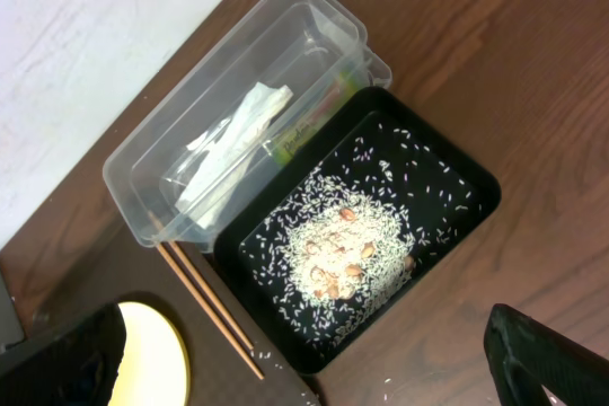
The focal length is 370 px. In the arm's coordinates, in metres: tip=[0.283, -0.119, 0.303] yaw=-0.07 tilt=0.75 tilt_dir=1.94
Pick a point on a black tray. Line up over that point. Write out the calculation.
Black tray: pixel (447, 175)
Going straight down, the gripper lands at: (411, 300)
Offset right in the image ≈ 0.043 m
Offset up in the image ≈ 0.129 m
Image right, in the arm's axes = (cos(yaw), sin(yaw)) = (cos(-0.07), sin(-0.07)) = (0.998, -0.070)
Image up, in the arm's axes = (-sin(yaw), cos(yaw)) = (0.070, 0.998)
Move = offset right * image right + offset up * image up = 0.043 * (0.998, -0.070) + 0.129 * (0.070, 0.998) = (0.052, 0.126) m
Goal = tip + move = (0.283, -0.119) + (0.052, 0.126) = (0.335, 0.007) m
Length of the move = sqrt(0.052^2 + 0.126^2) = 0.136 m
Already lined up (within 0.02 m)? 0.136 >= 0.02, so no
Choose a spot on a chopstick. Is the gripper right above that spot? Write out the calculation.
Chopstick: pixel (229, 338)
Going straight down, the gripper lands at: (411, 300)
Offset right in the image ≈ -0.211 m
Offset up in the image ≈ -0.048 m
Image right, in the arm's axes = (cos(yaw), sin(yaw)) = (cos(-0.07), sin(-0.07)) = (0.998, -0.070)
Image up, in the arm's axes = (-sin(yaw), cos(yaw)) = (0.070, 0.998)
Move = offset right * image right + offset up * image up = -0.211 * (0.998, -0.070) + (-0.048) * (0.070, 0.998) = (-0.214, -0.033) m
Goal = tip + move = (0.283, -0.119) + (-0.214, -0.033) = (0.069, -0.152) m
Length of the move = sqrt((-0.214)^2 + (-0.033)^2) = 0.217 m
Lined up (within 0.02 m)? 0.217 >= 0.02, so no
